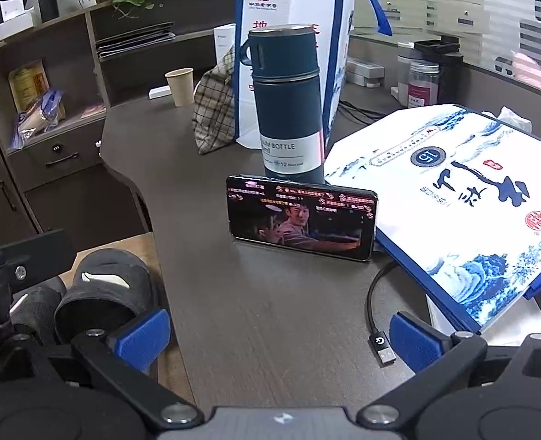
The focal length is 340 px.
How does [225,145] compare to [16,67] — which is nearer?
[225,145]

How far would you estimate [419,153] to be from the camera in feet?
1.391

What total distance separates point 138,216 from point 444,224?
1.143 m

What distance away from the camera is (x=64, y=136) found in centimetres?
96.7

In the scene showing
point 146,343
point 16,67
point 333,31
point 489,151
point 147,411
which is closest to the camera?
point 147,411

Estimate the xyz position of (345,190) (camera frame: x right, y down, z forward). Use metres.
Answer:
(0.071, -0.028, 0.323)

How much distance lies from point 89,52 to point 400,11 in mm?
1084

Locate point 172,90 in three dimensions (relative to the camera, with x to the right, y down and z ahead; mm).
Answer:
(-258, -343, 841)

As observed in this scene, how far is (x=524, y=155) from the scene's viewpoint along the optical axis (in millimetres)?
328

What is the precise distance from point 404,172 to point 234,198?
0.213 meters

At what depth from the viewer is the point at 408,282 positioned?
12.57 inches

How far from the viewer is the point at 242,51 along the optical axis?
1.495 feet

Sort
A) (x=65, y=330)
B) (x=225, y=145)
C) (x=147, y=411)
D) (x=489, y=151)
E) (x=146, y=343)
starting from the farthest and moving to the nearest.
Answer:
(x=225, y=145)
(x=489, y=151)
(x=65, y=330)
(x=146, y=343)
(x=147, y=411)

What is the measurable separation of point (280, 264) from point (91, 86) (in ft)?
3.928

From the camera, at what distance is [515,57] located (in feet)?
1.476

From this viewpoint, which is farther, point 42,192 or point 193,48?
point 193,48

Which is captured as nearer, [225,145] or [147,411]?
[147,411]

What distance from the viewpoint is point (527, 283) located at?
22.7cm

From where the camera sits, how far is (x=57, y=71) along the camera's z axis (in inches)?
41.71

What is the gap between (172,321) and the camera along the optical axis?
0.312 m

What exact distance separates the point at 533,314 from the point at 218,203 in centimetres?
40.5

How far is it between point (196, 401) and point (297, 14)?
0.468 meters

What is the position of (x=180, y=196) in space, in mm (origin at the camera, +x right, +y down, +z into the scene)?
(-131, -35, 493)
